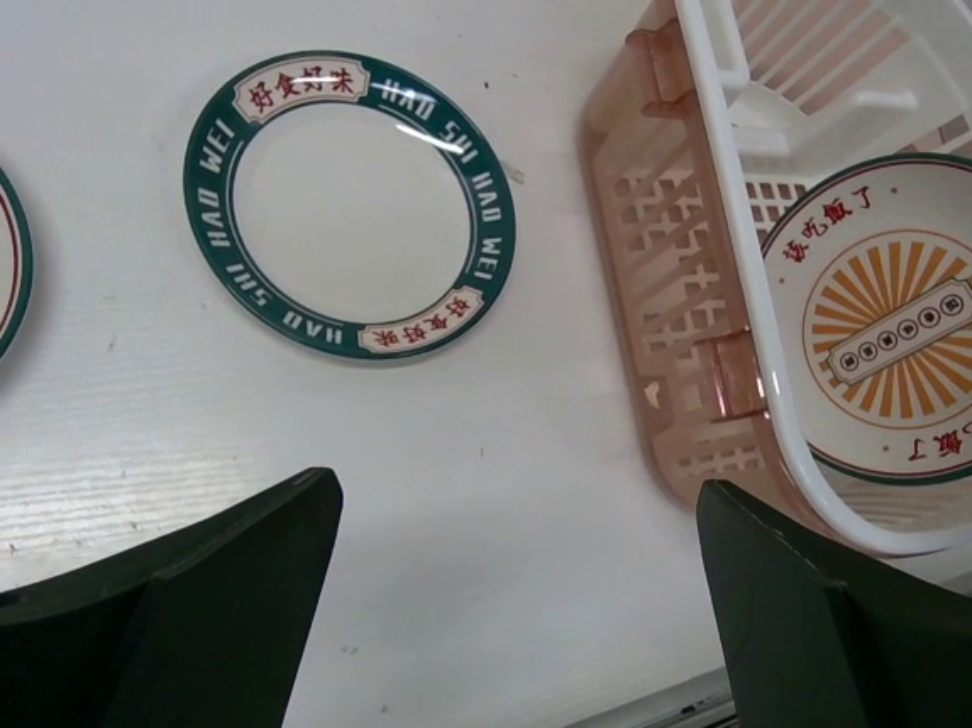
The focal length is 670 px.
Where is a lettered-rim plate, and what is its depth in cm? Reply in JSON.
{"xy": [349, 204], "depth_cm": 42.0}
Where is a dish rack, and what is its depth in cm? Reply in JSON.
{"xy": [652, 253], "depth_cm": 42.6}
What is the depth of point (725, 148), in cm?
34.4
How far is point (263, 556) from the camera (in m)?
0.111
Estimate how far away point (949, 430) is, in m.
0.379
